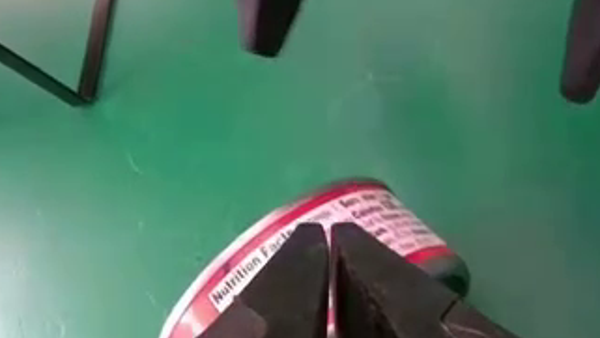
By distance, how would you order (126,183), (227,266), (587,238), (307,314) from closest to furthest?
(307,314), (227,266), (587,238), (126,183)

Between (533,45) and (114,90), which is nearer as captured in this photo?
(533,45)

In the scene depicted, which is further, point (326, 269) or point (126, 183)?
point (126, 183)

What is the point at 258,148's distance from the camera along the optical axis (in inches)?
9.96

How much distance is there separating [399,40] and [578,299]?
0.382ft

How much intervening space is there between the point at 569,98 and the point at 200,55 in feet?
0.66

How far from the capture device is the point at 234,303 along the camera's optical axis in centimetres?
7.4

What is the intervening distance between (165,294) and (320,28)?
0.13 metres

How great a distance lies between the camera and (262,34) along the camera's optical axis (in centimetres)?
14.5

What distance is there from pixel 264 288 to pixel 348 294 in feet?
0.05

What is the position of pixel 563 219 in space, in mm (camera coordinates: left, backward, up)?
(-84, -198, -16)

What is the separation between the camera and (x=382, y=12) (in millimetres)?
253

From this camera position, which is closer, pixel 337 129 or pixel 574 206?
pixel 574 206

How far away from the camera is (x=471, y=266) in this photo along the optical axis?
20.4cm

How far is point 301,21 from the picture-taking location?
267 mm

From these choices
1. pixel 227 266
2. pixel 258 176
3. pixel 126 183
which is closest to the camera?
pixel 227 266

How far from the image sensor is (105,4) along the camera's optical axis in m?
0.32

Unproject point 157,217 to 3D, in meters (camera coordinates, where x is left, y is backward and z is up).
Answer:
(0.062, -0.260, -0.021)

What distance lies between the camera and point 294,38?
0.27 m

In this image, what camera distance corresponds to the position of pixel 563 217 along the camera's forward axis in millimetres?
199

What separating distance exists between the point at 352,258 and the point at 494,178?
13.6 centimetres

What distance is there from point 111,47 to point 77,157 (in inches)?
2.44

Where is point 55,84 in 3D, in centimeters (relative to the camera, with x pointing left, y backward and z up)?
(11.7, -28.1, 4.0)
